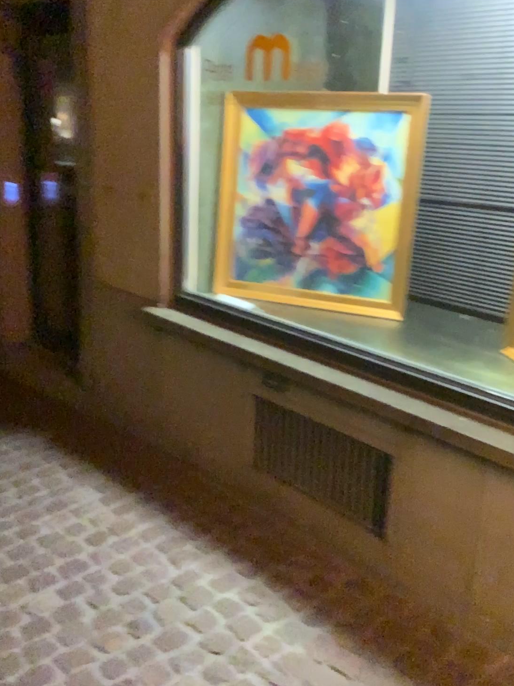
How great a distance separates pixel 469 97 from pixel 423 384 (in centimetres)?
137

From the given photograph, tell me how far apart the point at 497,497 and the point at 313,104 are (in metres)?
1.48

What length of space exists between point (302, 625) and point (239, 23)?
244 centimetres

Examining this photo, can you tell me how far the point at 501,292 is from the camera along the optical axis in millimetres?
3121

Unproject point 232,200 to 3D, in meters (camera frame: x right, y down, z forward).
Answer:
(-0.11, -0.64, 3.40)

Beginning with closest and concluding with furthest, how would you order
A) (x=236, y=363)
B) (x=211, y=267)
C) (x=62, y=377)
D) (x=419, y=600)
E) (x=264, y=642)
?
1. (x=264, y=642)
2. (x=419, y=600)
3. (x=236, y=363)
4. (x=211, y=267)
5. (x=62, y=377)

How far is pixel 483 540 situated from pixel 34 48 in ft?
11.8

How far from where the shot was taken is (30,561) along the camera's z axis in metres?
2.71

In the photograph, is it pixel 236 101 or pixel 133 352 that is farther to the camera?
pixel 133 352

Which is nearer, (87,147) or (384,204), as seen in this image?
(384,204)

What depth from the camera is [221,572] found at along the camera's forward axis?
8.67ft

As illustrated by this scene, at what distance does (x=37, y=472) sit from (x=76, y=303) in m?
1.58

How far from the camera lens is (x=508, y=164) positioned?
9.88 ft

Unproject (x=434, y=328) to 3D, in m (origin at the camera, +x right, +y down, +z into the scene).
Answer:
(0.71, -0.06, 3.03)

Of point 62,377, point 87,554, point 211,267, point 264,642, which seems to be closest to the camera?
point 264,642

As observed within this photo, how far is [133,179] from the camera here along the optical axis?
3.38 metres

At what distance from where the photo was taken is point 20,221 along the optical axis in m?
4.52

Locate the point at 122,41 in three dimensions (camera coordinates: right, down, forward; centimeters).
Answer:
(-59, -132, 328)

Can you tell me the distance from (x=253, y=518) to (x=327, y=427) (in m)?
0.55

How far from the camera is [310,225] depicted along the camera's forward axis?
3293 mm

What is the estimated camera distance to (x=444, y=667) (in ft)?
7.23

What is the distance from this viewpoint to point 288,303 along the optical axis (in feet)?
11.0

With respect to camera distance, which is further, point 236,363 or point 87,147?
point 87,147
